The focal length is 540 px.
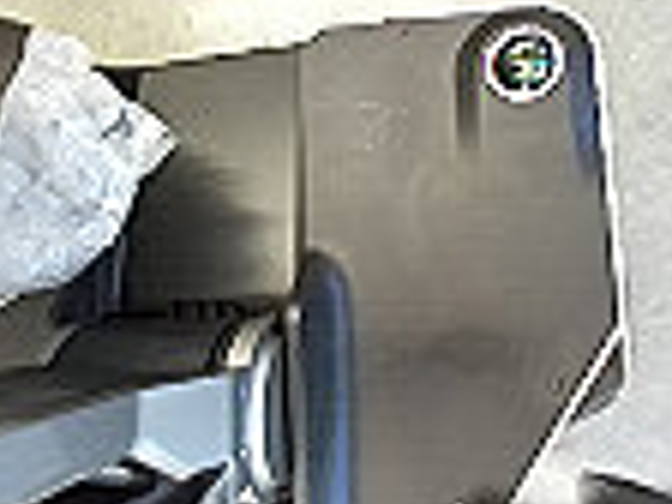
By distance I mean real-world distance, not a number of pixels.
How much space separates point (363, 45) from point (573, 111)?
168 mm

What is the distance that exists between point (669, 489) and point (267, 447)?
1.695 feet

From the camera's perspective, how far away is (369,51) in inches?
16.97

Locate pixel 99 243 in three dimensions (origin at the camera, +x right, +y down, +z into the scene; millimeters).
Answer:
(-181, -7, 414)

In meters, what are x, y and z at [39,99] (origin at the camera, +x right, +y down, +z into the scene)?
(-0.192, -0.099, 0.347)

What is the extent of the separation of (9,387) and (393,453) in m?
0.242

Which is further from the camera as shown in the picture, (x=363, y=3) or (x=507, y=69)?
(x=363, y=3)

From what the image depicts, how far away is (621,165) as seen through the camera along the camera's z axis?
62.4 cm

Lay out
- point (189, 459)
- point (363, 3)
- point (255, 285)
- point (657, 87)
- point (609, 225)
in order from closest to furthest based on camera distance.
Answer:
point (189, 459)
point (609, 225)
point (255, 285)
point (657, 87)
point (363, 3)

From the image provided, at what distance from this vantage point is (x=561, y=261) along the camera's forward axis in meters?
0.378

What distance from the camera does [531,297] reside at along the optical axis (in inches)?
14.96

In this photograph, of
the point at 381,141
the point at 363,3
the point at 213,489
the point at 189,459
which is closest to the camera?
the point at 213,489

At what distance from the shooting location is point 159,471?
27.3 cm

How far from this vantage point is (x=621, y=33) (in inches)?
24.56

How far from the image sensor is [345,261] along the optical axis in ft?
1.344

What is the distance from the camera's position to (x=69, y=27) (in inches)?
31.68

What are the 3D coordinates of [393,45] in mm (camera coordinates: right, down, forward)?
(45, -164, 426)

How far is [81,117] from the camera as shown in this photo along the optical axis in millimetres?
372

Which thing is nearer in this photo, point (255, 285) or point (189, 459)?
point (189, 459)

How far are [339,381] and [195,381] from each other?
0.116 metres

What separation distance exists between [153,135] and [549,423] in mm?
365

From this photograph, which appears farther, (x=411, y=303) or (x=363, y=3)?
(x=363, y=3)

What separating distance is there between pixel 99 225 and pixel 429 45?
289 millimetres
